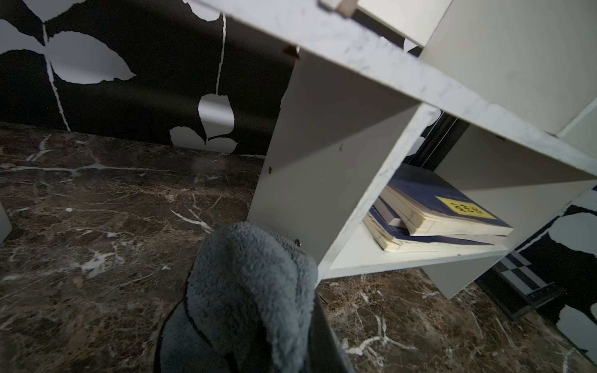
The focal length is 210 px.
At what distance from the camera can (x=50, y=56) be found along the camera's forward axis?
1.022ft

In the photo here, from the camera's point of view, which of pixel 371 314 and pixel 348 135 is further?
pixel 371 314

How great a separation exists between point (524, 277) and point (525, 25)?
0.483 meters

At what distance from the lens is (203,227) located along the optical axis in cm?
29.5

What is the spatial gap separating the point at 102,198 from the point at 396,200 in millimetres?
359

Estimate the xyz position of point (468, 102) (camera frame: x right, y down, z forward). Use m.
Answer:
(0.080, -0.034, 0.095)

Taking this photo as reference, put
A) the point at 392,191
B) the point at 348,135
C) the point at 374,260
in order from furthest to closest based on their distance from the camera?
the point at 392,191
the point at 374,260
the point at 348,135

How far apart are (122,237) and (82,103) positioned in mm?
268

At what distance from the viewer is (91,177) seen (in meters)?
0.294

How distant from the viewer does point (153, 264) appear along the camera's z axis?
0.233 m

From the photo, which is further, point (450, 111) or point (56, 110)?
point (56, 110)

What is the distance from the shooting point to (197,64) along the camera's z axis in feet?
1.235

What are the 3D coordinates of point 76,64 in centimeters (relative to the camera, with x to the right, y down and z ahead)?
(-33.9, -17.0, 32.6)

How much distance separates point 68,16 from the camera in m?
0.294

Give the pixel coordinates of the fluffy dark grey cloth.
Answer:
(246, 284)

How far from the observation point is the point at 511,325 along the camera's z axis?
35.9 cm

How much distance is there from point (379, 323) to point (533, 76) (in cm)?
28.1

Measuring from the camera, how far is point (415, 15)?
20.0 centimetres
